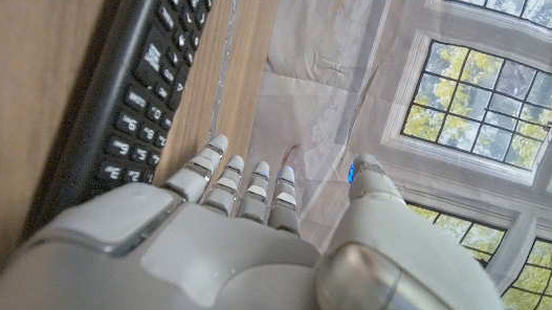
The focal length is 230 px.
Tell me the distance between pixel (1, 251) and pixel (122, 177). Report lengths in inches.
Close to 1.4in.

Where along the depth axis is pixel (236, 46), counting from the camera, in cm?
25.3cm.

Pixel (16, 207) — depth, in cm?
6.5cm or so.

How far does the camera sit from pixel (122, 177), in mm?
It's roughly 82mm from the lens.

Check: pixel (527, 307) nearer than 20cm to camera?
no

